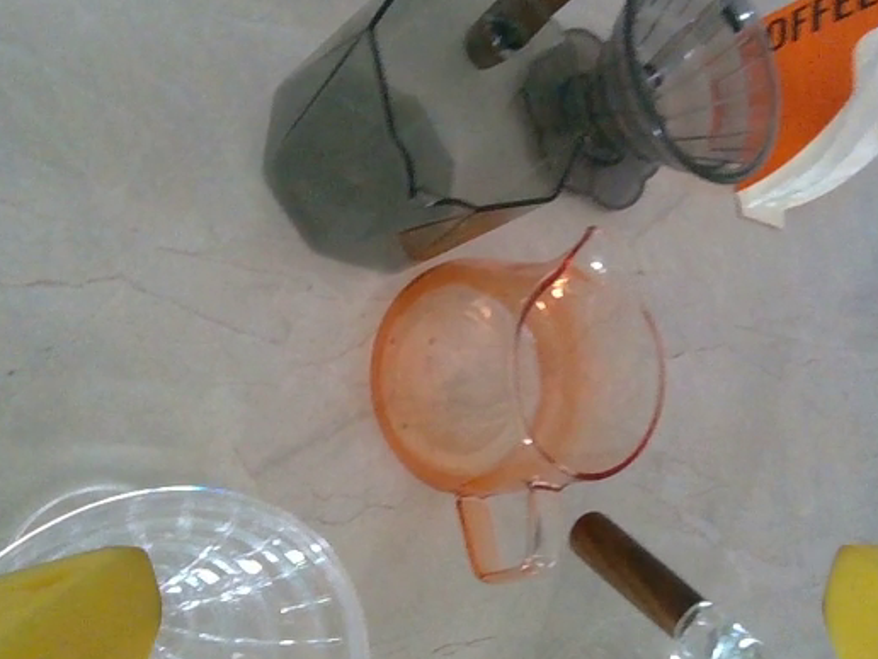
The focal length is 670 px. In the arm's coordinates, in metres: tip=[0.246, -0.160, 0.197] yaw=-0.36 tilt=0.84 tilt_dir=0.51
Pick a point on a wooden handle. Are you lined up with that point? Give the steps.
Wooden handle: pixel (603, 544)
Where the gripper would land if lowered straight down: (192, 492)
Offset right in the image ≈ 0.155 m
Offset up in the image ≈ -0.026 m
Image right, in the arm's axes = (cos(yaw), sin(yaw)) = (cos(-0.36), sin(-0.36)) = (0.936, -0.352)
Image up, in the arm's axes = (-sin(yaw), cos(yaw)) = (0.352, 0.936)
Move = offset right × image right + offset up × image up = 0.155 × (0.936, -0.352) + (-0.026) × (0.352, 0.936) = (0.136, -0.079) m
Goal = tip + move = (0.246, -0.160) + (0.136, -0.079) = (0.382, -0.239) m
Distance to move = √(0.136² + (-0.079)²) = 0.157 m
Lined up (within 0.02 m)? 0.157 ≥ 0.02, so no
